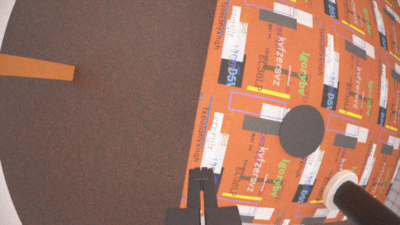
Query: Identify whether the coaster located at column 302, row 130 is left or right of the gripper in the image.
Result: right
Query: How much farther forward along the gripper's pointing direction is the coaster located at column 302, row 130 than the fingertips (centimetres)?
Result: about 10.0 centimetres
